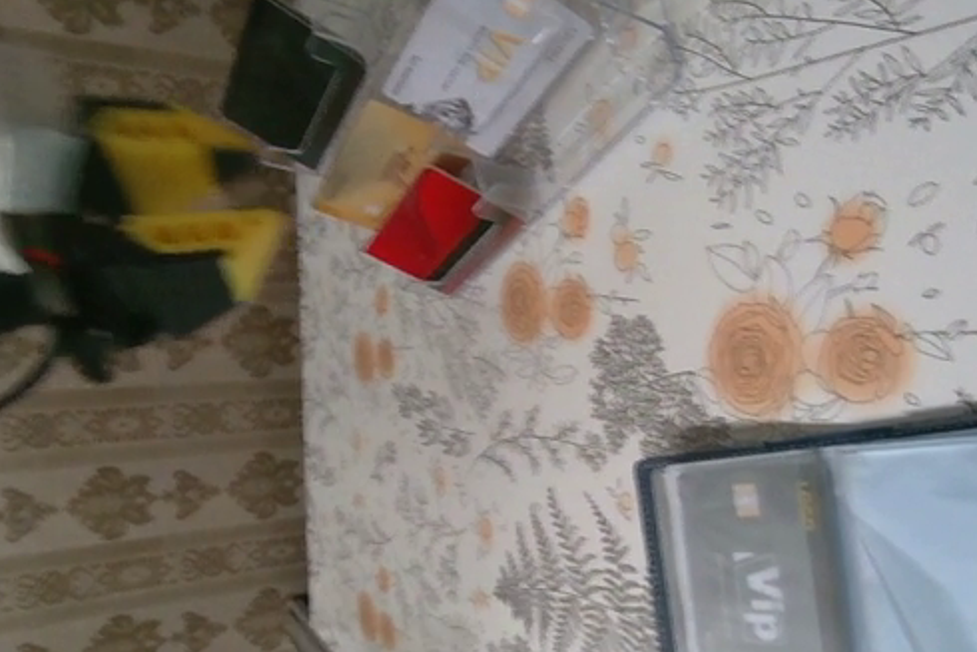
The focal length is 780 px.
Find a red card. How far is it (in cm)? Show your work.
Location: (433, 220)
Edge pixels: (399, 205), (457, 247)
Span in pixels = sqrt((457 - 399)**2 + (247 - 205)**2) = 72 px
Actual span ~ 3.5 cm
Distance from the camera = focal length * actual span / span in pixels = 780 * 3.5 / 72 = 37.9 cm
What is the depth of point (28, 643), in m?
0.678
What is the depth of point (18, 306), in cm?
30.1
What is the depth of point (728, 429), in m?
0.280
